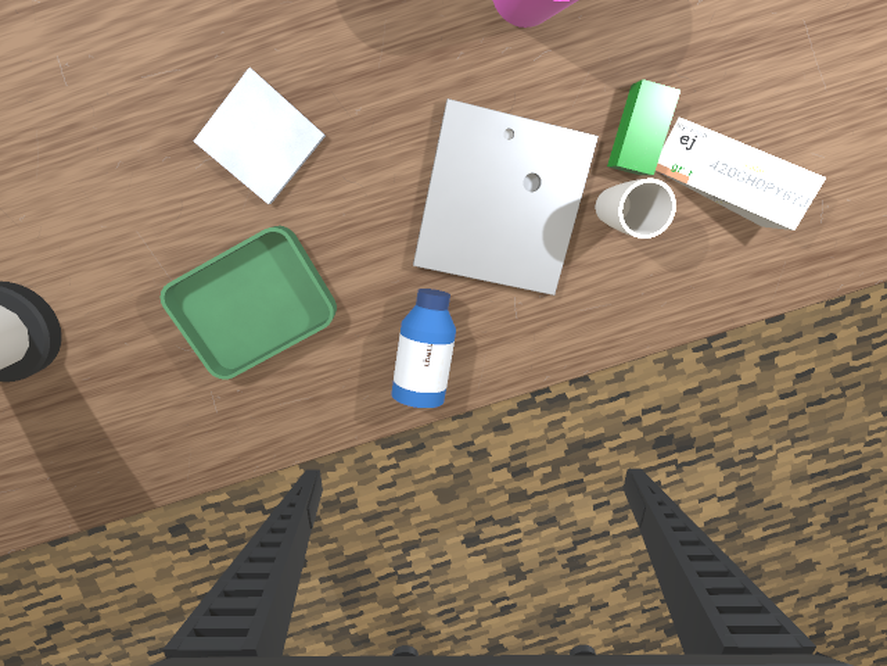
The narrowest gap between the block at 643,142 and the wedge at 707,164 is 0.3 inches.
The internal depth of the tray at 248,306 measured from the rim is 0.8 inches.
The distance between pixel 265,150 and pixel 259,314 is 5.8 inches.
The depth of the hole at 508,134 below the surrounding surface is 0.2 inches.
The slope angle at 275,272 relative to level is 0°.
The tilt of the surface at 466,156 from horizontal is 0°.
